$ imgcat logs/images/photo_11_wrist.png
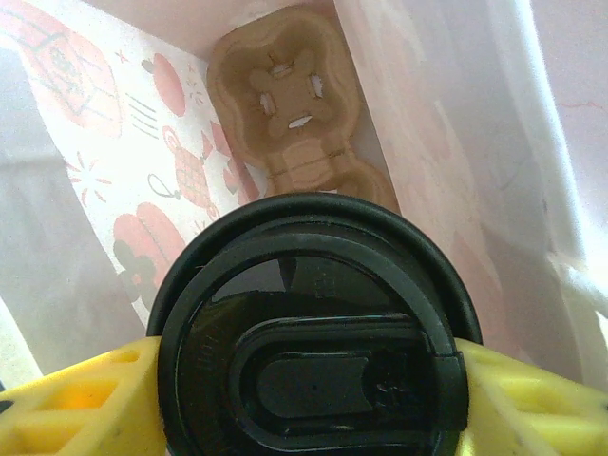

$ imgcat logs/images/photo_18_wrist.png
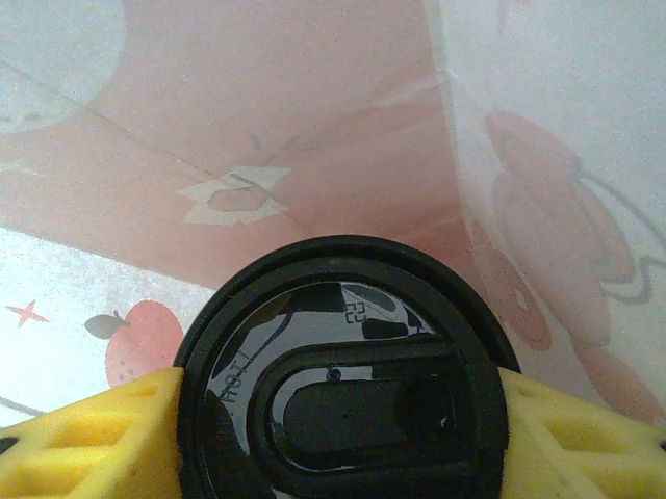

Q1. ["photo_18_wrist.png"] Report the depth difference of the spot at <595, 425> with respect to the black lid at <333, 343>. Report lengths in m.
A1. -0.023 m

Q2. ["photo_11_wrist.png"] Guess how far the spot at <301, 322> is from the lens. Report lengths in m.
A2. 0.086 m

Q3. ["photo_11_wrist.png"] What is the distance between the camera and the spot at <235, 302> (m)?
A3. 0.087 m

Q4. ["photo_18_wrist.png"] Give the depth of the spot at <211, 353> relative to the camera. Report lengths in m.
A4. 0.095 m

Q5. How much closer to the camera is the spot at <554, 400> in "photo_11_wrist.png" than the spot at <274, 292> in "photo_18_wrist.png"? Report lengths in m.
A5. 0.028 m

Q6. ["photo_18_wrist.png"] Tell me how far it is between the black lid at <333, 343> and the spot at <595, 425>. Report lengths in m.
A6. 0.052 m

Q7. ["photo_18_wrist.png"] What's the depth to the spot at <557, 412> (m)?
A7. 0.072 m

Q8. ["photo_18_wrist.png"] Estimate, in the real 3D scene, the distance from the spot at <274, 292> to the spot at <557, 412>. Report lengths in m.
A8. 0.063 m

